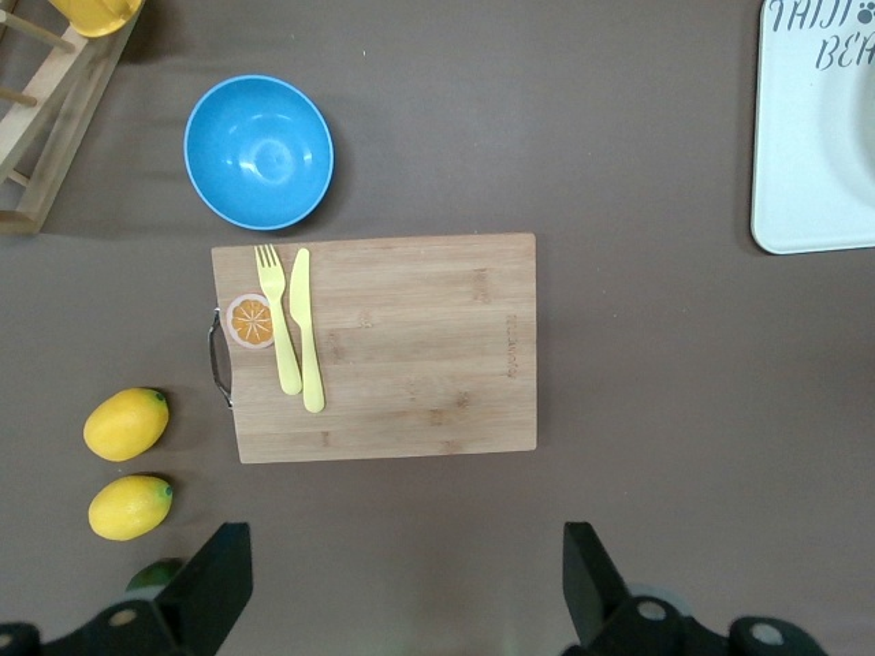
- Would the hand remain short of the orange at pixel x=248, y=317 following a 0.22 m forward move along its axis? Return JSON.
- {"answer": true}
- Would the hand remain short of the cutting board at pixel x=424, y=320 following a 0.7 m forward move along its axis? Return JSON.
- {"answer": false}
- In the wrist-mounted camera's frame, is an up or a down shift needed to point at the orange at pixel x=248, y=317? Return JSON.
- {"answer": "up"}
